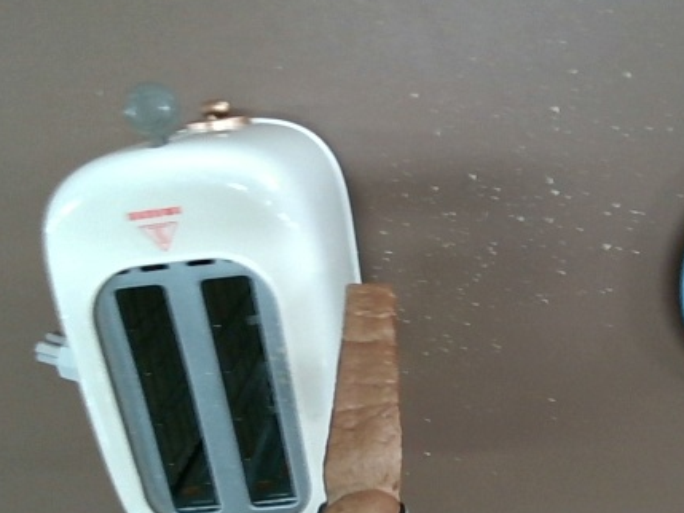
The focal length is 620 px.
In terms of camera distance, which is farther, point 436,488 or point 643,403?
point 436,488

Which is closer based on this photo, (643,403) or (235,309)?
(235,309)

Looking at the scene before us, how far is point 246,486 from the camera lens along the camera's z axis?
12.57 inches

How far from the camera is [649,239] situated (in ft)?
1.399

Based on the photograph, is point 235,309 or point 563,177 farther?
point 563,177

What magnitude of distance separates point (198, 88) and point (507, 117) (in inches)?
8.10

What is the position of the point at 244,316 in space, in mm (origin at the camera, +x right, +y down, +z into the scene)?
(-47, 30, 308)

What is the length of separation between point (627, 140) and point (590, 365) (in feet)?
0.554

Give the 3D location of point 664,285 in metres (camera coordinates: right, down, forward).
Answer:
(0.237, 0.021, 0.434)

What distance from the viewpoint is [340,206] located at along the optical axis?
39.7cm

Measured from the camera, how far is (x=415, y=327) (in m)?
0.458

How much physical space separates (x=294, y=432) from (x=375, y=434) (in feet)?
0.491

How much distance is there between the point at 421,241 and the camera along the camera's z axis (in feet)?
1.444

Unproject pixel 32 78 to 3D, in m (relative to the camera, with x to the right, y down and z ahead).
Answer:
(-0.201, -0.115, 0.431)

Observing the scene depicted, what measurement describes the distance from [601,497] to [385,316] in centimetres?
38.8

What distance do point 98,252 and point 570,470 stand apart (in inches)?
15.58

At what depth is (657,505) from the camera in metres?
0.483

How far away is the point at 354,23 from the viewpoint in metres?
0.407

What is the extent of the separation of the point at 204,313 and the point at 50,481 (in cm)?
32.4

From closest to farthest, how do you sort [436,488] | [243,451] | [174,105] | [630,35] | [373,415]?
[373,415]
[174,105]
[243,451]
[630,35]
[436,488]

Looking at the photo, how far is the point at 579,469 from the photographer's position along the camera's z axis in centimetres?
48.0

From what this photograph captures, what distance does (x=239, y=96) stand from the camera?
424mm

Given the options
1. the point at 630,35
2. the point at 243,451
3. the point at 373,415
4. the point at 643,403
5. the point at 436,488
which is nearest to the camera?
the point at 373,415
